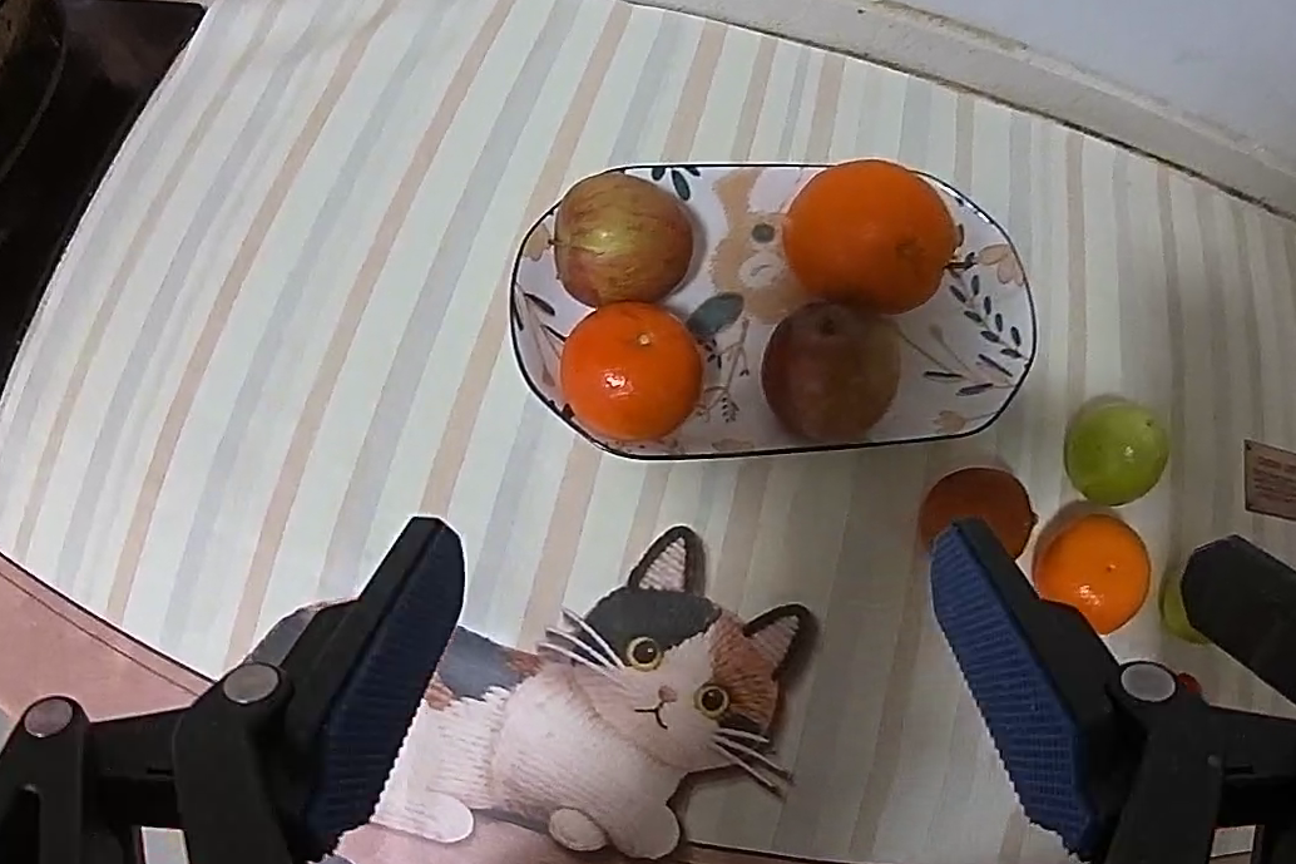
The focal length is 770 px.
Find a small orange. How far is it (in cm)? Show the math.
Position in the image: (628, 359)
Endpoints: (560, 371), (702, 371)
Apparent size = 702 - 560 = 142 px
Real size ≈ 6.2 cm
Distance = focal length * real size / apparent size = 770 * 6.2 / 142 = 33.6 cm
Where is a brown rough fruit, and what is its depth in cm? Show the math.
Position in the image: (622, 235)
Endpoints: (553, 243), (694, 231)
Apparent size = sqrt((694 - 553)^2 + (243 - 231)^2) = 142 px
Real size ≈ 6.7 cm
Distance = focal length * real size / apparent size = 770 * 6.7 / 142 = 36.3 cm
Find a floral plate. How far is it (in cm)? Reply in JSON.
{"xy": [970, 342], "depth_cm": 40.7}
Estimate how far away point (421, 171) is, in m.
0.42
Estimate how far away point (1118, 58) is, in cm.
44.5
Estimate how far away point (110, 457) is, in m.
0.34
